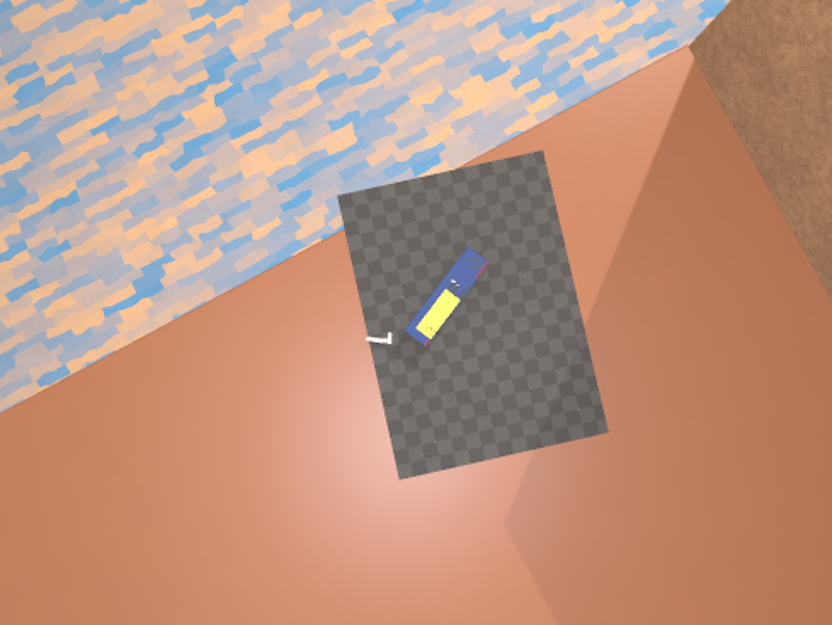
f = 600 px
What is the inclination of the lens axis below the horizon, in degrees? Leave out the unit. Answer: 88
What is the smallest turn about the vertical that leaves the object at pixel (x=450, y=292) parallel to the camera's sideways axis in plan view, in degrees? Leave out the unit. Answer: 53
